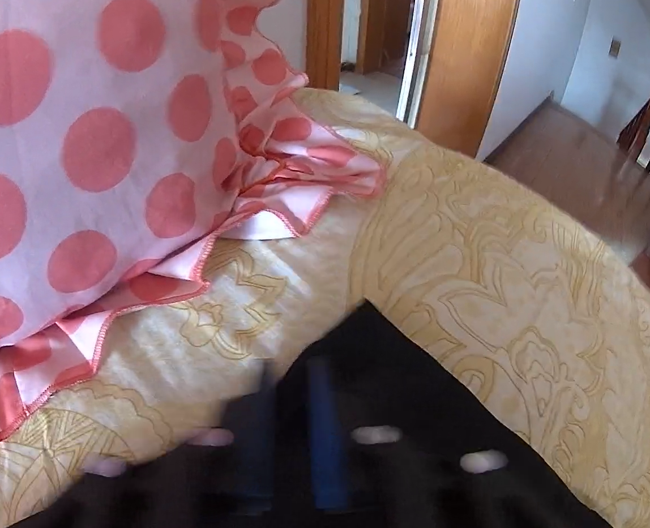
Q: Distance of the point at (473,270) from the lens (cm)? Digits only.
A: 15.0
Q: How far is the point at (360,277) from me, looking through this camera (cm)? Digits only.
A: 14.3
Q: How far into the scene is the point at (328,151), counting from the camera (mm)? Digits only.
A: 191
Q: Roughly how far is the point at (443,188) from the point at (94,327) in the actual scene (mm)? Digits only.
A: 185
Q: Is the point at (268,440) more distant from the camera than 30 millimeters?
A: Yes
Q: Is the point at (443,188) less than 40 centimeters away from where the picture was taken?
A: Yes
